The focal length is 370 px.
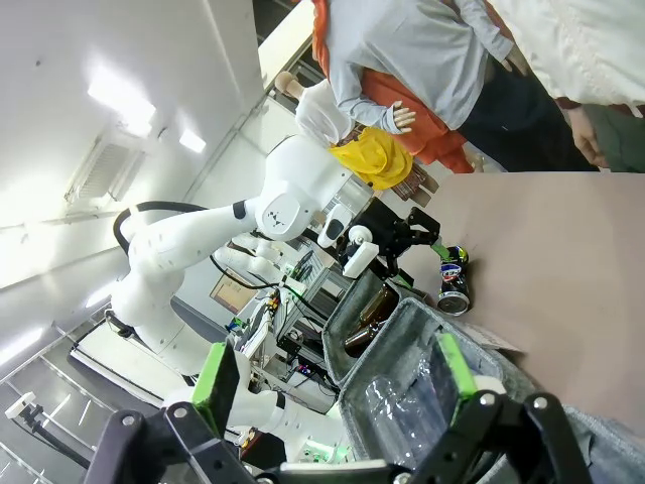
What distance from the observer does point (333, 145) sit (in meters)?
2.249

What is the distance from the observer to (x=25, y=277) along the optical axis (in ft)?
7.128

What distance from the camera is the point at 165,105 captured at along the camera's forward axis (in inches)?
111.92

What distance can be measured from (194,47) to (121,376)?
3184mm

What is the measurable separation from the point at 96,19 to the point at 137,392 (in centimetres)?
328.1

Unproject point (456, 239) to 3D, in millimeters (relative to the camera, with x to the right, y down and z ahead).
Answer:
(291, -20, 770)

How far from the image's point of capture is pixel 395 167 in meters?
2.213

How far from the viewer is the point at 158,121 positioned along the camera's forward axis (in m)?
2.898

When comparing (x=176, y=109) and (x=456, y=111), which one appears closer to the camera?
(x=456, y=111)

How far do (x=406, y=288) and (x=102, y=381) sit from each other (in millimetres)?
3630

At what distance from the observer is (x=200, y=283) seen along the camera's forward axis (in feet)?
16.469

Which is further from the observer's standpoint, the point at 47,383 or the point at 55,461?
the point at 47,383

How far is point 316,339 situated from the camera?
2377 millimetres

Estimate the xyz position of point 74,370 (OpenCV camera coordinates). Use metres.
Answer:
(-2.498, 1.219, 2.942)

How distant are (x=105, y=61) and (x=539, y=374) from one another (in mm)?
2492

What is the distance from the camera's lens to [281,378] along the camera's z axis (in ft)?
7.578

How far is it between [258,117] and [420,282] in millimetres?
4716

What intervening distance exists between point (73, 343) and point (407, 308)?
12.913 ft

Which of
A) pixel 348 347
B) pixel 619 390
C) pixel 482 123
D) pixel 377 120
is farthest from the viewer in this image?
pixel 377 120

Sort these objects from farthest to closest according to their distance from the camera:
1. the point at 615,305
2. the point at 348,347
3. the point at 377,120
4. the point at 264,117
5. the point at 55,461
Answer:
the point at 264,117 → the point at 55,461 → the point at 377,120 → the point at 348,347 → the point at 615,305

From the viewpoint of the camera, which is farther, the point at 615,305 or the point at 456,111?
the point at 456,111

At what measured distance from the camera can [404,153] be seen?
219.7 centimetres

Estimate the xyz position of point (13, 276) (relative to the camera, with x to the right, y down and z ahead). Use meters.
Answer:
(-2.296, 0.208, 2.022)
